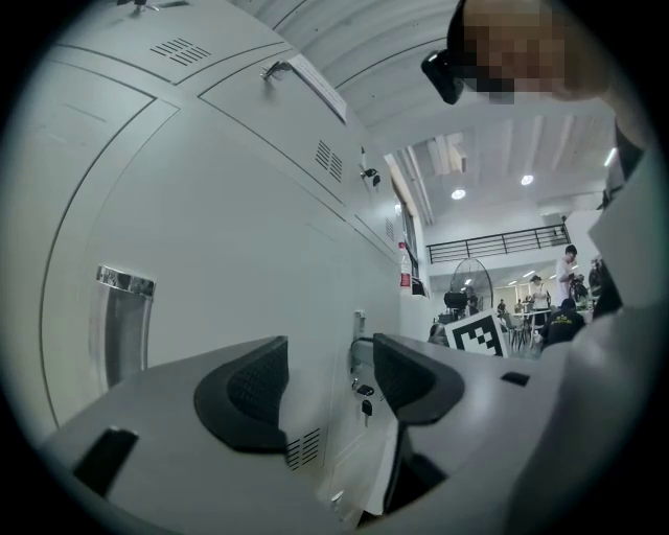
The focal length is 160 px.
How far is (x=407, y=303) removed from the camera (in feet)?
1.43

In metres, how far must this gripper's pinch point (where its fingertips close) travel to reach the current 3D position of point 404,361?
0.06

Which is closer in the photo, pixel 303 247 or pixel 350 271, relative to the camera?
pixel 303 247

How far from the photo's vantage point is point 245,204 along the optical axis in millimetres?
132

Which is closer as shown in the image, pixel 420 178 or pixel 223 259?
pixel 223 259

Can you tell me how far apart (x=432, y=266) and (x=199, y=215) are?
272.17 inches

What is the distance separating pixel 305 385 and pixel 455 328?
179 millimetres

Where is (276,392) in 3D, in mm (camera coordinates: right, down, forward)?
(-32, 74, 74)

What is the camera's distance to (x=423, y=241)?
18.377 ft

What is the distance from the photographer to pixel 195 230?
3.84 inches

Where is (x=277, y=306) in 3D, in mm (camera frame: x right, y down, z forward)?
(-54, 42, 148)

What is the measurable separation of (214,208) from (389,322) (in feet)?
1.33

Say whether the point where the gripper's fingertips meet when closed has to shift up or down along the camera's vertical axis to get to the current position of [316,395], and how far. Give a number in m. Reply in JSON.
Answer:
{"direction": "down", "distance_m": 0.112}

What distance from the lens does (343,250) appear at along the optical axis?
0.25m

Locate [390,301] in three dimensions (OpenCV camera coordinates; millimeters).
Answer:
(151, 99, 394)

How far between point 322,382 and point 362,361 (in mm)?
61

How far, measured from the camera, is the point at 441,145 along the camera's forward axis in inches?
122.44

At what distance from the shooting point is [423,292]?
200.9cm

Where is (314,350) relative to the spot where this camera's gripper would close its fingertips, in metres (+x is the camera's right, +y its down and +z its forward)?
(-0.030, 0.051, 0.065)

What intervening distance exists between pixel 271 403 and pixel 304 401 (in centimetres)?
12.0

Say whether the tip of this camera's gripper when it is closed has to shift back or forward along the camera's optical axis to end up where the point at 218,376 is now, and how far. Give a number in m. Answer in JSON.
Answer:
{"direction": "back", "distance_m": 0.067}

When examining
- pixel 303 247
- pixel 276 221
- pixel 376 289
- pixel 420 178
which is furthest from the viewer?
pixel 420 178

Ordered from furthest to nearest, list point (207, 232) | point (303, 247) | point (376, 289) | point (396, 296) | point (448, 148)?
1. point (448, 148)
2. point (396, 296)
3. point (376, 289)
4. point (303, 247)
5. point (207, 232)

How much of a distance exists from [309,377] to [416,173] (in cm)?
541.8

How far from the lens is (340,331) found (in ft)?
0.71

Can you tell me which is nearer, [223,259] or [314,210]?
[223,259]

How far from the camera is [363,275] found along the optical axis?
11.49 inches
